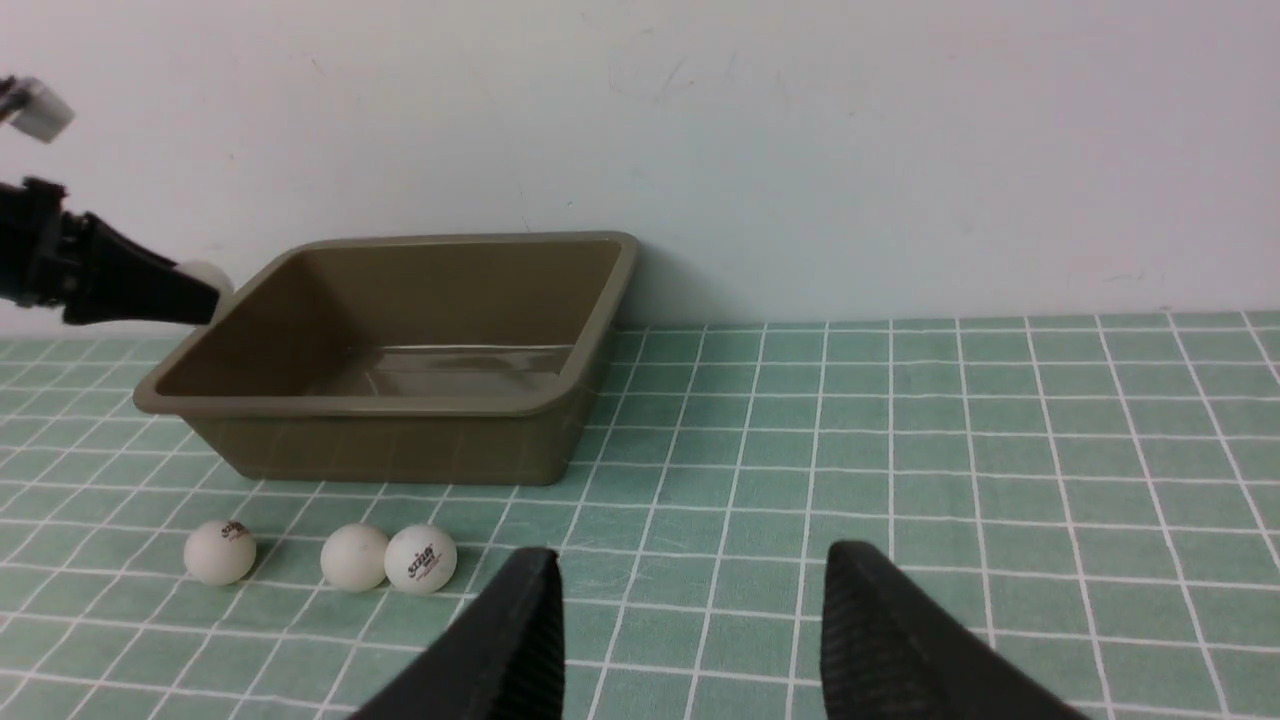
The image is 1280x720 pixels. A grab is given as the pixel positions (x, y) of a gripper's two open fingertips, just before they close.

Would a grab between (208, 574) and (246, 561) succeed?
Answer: No

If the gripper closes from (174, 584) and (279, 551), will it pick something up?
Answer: Yes

